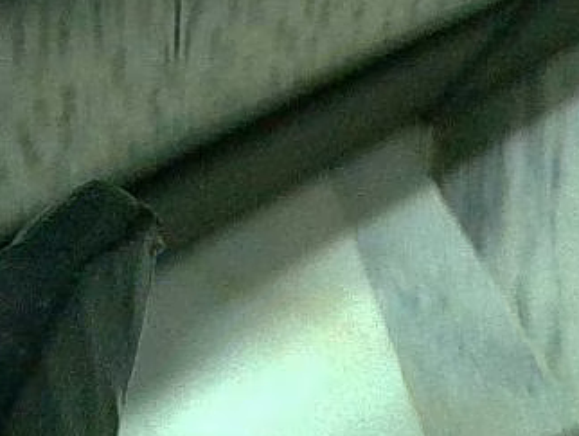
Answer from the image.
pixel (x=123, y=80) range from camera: 215 millimeters
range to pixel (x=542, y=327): 629 millimeters
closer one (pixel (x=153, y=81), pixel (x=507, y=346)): Pixel (x=153, y=81)
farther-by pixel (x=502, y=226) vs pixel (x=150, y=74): 430 millimeters
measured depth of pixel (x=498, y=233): 649 millimeters
